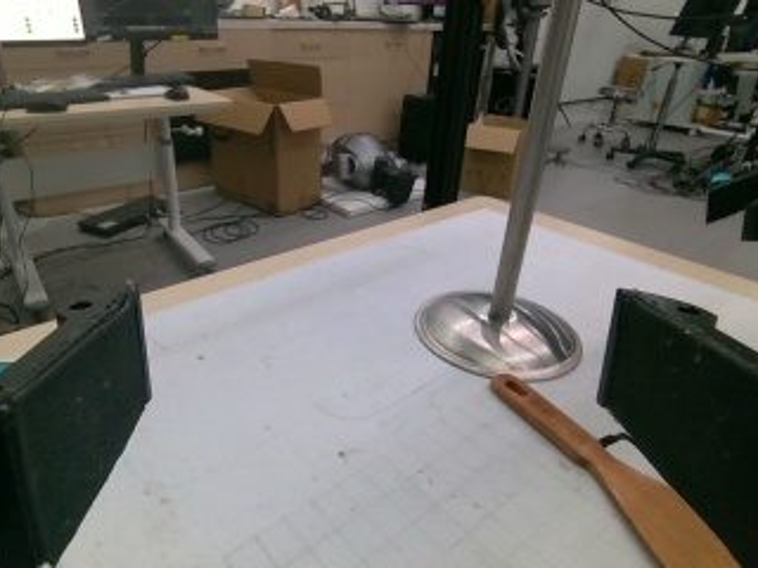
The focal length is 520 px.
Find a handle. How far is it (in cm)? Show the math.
Pixel: (572, 439)
Endpoints: (499, 377), (596, 460)
Size in pixels = sqrt((596 - 499)**2 + (460 - 377)**2) = 128 px
True size ~ 9.1 cm
Distance = focal length * true size / size in pixels = 520 * 9.1 / 128 = 37.0 cm
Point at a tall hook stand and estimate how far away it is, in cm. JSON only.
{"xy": [493, 334], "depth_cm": 46.7}
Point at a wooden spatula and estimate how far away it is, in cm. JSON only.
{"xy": [683, 543], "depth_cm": 28.7}
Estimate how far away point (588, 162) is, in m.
3.813
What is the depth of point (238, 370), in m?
0.423
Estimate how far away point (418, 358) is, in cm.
44.1
